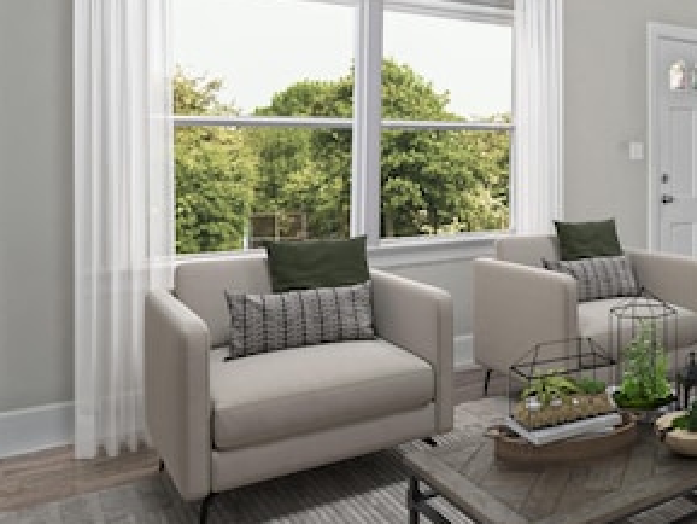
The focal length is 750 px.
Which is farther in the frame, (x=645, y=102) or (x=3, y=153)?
(x=645, y=102)

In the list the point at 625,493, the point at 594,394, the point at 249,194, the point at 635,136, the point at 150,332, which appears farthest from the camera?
the point at 635,136

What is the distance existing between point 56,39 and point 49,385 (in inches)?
57.6

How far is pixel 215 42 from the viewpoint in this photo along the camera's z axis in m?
3.74

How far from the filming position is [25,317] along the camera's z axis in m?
3.49

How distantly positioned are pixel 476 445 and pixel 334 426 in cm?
79

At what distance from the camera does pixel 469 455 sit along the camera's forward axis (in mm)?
2056

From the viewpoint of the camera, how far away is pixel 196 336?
2.52 m

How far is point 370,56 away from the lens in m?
4.03

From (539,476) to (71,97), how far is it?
257cm

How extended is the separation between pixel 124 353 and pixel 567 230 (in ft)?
7.39

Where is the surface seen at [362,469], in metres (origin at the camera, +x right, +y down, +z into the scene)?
(0.08, 0.80, 3.08)

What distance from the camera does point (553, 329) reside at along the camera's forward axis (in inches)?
133

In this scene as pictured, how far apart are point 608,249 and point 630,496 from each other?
2457mm

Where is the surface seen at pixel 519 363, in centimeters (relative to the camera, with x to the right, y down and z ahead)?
(84, 49, 361)

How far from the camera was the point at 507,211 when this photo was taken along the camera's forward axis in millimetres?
4533

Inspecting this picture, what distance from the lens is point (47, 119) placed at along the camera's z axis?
341cm

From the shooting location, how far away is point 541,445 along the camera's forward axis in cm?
196

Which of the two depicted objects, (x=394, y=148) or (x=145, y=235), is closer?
(x=145, y=235)

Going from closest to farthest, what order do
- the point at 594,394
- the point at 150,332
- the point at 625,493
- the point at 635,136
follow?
1. the point at 625,493
2. the point at 594,394
3. the point at 150,332
4. the point at 635,136

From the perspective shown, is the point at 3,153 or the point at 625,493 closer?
the point at 625,493

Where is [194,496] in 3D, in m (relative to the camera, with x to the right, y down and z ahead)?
(-0.46, 0.73, 2.61)

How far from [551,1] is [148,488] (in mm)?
3308
